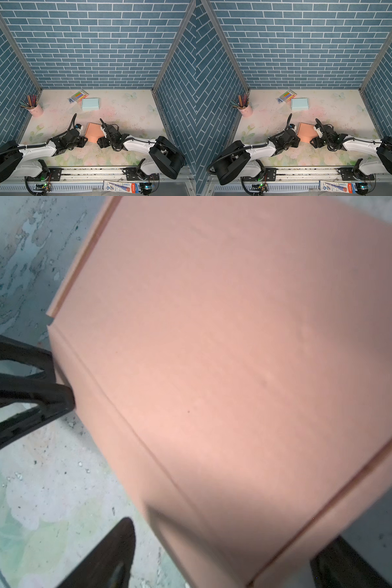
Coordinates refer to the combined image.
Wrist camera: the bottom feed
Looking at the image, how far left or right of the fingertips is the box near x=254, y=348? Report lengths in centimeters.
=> 1.4 cm right
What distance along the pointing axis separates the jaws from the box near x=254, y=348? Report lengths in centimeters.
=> 1.2 cm
